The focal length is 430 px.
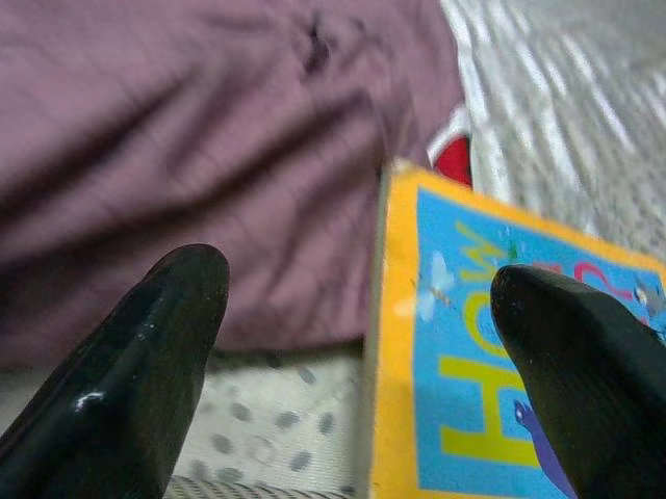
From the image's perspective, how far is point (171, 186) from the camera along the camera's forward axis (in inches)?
4.96

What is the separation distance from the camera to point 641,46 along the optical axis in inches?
21.66

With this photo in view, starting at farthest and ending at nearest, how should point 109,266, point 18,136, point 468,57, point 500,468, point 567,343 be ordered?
point 468,57 → point 500,468 → point 109,266 → point 18,136 → point 567,343

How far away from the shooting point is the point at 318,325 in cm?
16.2

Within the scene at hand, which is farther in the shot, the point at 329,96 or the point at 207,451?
the point at 329,96

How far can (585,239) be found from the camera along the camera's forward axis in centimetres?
25.1

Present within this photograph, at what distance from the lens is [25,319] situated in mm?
122

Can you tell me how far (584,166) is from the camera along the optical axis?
12.93 inches

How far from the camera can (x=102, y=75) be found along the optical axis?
4.77 inches

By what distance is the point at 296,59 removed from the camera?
0.610 feet

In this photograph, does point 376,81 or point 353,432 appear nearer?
point 353,432

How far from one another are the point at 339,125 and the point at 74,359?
14.2cm

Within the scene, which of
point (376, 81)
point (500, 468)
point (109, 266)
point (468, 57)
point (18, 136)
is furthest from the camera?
point (468, 57)

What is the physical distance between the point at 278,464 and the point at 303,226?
87 mm

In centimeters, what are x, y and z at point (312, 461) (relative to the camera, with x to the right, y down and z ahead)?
(-0.8, 7.7, 15.1)

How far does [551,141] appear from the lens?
1.114ft

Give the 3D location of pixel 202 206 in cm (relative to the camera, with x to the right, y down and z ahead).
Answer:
(-4.2, -1.3, 13.5)

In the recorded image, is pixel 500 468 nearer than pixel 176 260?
No

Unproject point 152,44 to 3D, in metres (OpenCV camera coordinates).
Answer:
(-0.059, -0.065, 0.135)

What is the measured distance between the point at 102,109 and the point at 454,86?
0.775 feet

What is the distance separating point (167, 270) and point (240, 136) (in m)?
0.078

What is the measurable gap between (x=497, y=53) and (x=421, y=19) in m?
0.130

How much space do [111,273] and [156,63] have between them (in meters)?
0.066
